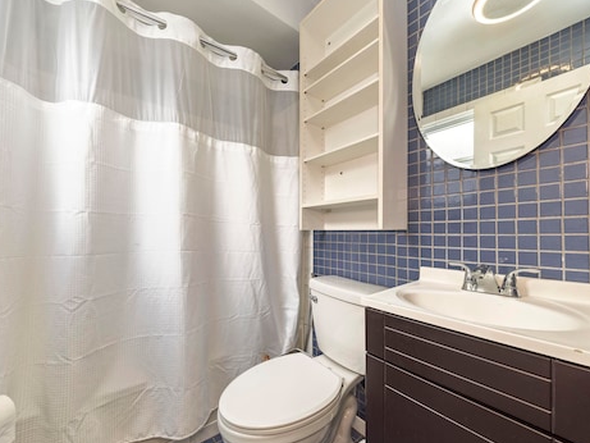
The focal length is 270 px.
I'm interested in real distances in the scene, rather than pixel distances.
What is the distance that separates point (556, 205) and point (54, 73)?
5.87ft

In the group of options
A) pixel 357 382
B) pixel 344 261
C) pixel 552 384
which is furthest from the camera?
pixel 344 261

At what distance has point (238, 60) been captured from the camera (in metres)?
1.51

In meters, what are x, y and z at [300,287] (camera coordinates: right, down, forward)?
(0.03, 0.43, 1.72)

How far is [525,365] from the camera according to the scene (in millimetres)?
557

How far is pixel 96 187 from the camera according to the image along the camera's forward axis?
1.06 m

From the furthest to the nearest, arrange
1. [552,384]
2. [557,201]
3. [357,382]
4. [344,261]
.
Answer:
1. [344,261]
2. [357,382]
3. [557,201]
4. [552,384]

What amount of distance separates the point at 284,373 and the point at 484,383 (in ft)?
2.43

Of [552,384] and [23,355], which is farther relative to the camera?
[23,355]

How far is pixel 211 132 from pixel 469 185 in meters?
1.17

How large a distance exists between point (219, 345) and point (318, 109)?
4.64ft

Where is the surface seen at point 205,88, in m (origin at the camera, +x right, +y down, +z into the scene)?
(-0.44, -0.64, 1.38)

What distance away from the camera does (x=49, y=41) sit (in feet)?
3.45

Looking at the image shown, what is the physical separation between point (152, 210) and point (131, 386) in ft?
2.49

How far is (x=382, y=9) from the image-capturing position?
1.16 metres

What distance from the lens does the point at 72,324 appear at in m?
0.97

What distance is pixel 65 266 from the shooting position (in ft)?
3.23

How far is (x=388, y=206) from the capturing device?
3.74ft

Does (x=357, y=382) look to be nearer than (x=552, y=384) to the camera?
No

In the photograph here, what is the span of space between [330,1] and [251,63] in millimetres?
477

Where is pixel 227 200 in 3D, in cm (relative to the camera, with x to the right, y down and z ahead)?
(-36, -10, 144)

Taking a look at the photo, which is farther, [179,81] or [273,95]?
[273,95]

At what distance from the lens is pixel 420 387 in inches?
27.9
